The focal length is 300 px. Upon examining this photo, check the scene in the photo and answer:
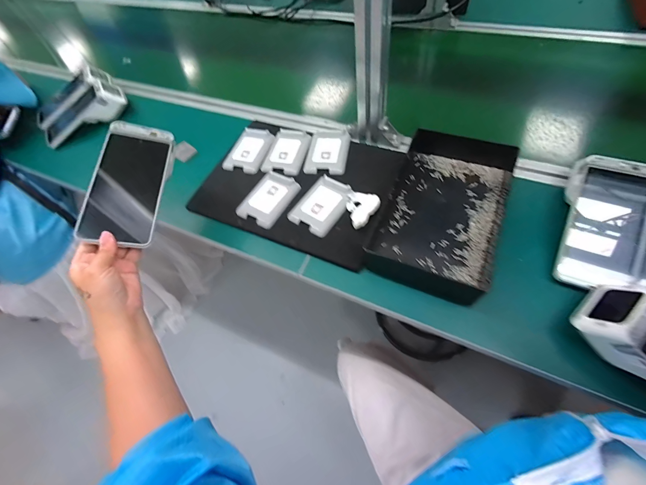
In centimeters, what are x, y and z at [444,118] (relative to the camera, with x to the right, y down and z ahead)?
(32.0, -32.5, 77.9)

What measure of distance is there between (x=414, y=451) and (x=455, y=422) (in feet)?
0.327

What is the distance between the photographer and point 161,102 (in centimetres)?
73.2

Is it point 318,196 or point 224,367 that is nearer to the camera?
point 318,196

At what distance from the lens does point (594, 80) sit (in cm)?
64.9

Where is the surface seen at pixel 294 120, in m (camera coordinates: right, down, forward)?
(-0.062, -0.266, 0.651)

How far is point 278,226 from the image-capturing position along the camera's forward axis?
49.6cm

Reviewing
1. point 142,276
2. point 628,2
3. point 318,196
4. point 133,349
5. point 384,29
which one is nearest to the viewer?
point 133,349

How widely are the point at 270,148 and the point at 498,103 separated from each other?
1.812 feet

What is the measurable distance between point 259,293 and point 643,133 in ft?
4.232

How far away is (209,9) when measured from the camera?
0.996 metres

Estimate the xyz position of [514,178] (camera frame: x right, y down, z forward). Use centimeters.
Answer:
(31.5, -10.6, 48.8)

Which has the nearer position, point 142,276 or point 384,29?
point 384,29

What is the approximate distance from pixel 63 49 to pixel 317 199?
2.286m

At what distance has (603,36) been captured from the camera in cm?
67.2

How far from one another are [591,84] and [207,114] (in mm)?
854

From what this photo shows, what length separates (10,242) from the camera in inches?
28.41

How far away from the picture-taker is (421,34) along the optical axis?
782mm

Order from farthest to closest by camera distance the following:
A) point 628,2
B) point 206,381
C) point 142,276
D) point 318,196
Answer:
point 206,381, point 142,276, point 628,2, point 318,196

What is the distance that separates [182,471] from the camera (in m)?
0.277

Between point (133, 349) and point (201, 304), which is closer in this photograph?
point (133, 349)

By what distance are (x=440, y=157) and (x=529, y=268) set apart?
23.2cm

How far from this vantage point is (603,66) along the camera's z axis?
634mm
